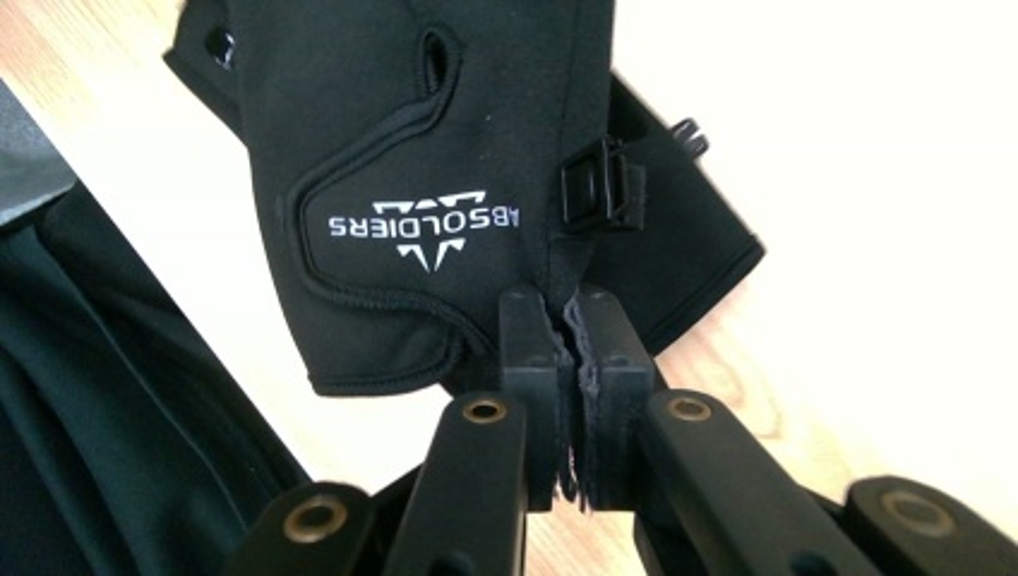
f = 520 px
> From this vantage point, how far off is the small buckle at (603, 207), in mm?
85 mm
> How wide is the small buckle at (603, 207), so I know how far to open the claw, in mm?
13 mm
